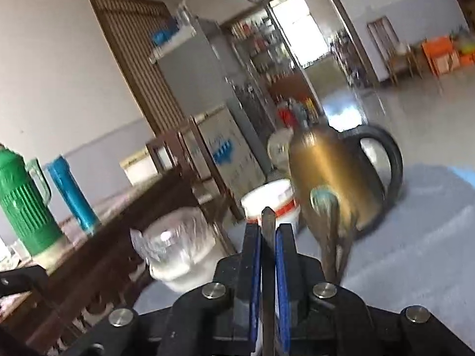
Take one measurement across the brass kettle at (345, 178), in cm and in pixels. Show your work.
Actual size ~ 20.5 cm
Opposite edges: (290, 177), (402, 180)
Apparent size = sqrt((402 - 290)**2 + (180 - 177)**2) = 112 px
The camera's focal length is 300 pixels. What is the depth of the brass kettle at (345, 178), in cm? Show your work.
Distance = focal length * actual size / apparent size = 300 * 20.5 / 112 = 54.9 cm
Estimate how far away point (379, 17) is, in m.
4.006
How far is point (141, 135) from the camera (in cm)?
253.4
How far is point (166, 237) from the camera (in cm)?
56.9
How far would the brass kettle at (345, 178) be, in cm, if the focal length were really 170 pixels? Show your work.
Distance = focal length * actual size / apparent size = 170 * 20.5 / 112 = 31.1 cm
